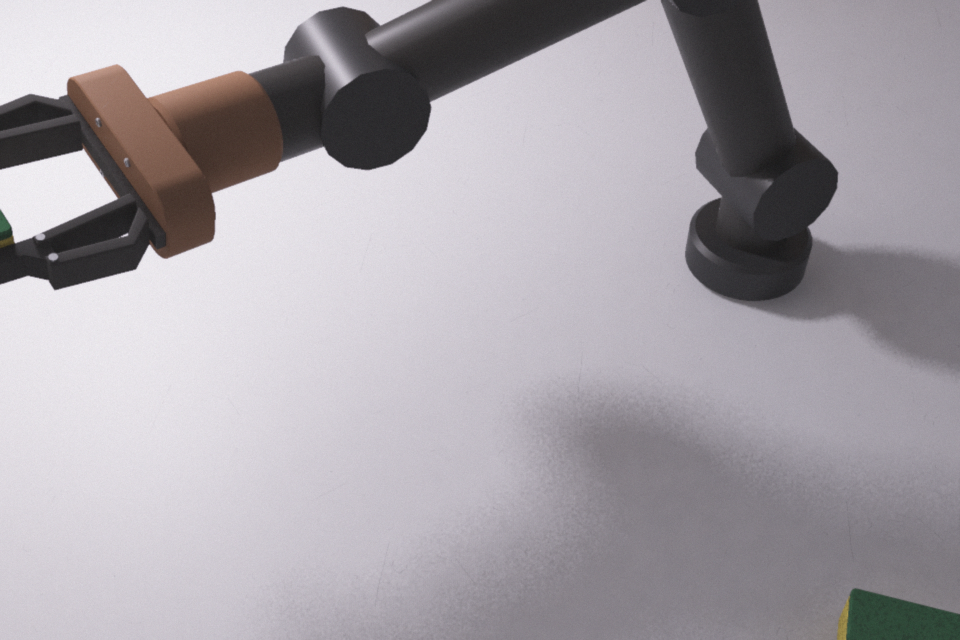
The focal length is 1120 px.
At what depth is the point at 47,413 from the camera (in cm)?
78.9

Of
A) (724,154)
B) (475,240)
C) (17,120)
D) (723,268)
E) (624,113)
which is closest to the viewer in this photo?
(17,120)

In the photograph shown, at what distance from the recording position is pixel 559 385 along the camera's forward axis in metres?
0.806

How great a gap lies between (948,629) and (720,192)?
347mm

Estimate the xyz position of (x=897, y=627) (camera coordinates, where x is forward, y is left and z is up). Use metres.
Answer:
(0.632, -0.235, -0.173)

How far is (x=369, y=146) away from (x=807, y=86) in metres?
0.547

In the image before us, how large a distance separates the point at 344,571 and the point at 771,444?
0.301m

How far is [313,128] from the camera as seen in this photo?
2.200ft

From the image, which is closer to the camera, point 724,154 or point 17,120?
point 17,120

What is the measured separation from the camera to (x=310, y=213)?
3.086 feet

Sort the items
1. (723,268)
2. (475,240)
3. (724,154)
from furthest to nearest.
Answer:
(475,240)
(723,268)
(724,154)

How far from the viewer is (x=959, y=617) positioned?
63.6 cm

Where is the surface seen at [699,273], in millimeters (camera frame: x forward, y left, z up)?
(872, -171, 36)

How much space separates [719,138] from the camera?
2.544ft

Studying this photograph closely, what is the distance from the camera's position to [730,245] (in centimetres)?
85.8

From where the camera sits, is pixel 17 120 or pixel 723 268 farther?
pixel 723 268

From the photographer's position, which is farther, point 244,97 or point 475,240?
point 475,240

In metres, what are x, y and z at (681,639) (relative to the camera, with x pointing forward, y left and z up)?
(0.666, -0.120, -0.190)

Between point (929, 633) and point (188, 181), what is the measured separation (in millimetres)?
480

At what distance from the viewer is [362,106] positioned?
2.211ft

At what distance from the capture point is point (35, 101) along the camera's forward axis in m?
0.634

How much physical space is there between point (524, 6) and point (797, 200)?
0.271 metres

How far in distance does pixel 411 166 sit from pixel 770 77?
0.356 metres
